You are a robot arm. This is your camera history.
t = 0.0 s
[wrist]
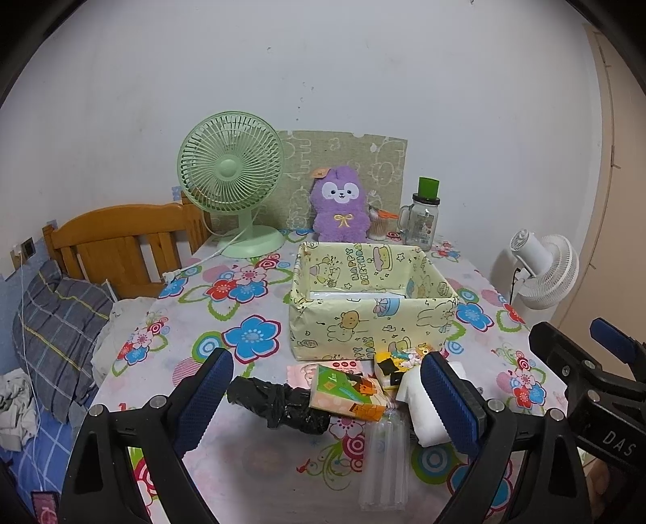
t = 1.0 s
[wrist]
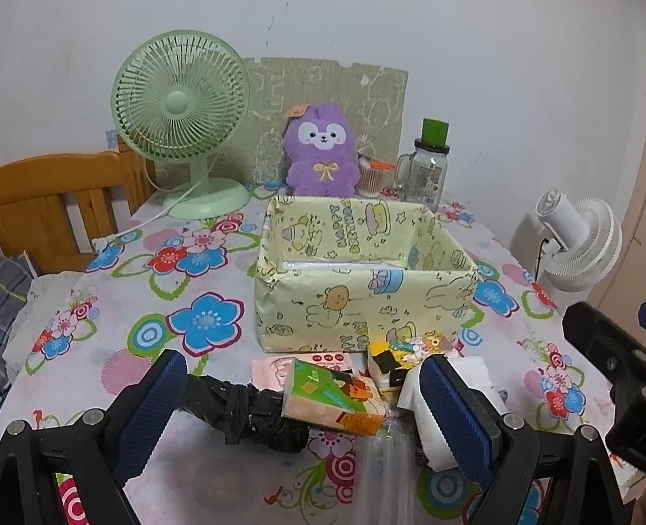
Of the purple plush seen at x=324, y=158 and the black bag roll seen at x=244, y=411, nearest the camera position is the black bag roll.
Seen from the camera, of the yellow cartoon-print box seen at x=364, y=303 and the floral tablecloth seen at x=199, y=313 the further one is the floral tablecloth.
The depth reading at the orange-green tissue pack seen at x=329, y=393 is 205 mm.
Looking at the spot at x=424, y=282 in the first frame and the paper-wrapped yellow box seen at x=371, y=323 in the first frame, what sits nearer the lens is the paper-wrapped yellow box seen at x=371, y=323 in the first frame.
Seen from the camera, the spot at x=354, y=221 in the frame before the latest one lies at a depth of 574 mm.
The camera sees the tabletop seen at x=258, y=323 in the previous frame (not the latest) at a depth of 364 mm.
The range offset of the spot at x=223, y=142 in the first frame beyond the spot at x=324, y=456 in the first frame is 180 mm.
